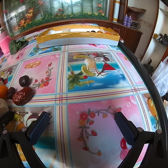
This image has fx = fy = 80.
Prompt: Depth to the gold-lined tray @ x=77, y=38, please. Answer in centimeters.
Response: 22.6 cm.

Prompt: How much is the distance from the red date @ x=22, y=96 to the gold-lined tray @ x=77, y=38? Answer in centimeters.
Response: 22.2 cm.

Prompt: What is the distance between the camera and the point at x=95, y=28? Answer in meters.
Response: 0.343 m.

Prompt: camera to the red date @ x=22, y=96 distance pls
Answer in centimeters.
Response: 10.5 cm.

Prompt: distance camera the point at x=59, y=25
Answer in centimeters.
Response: 88.8 cm.

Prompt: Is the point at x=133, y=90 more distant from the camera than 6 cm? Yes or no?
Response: Yes.

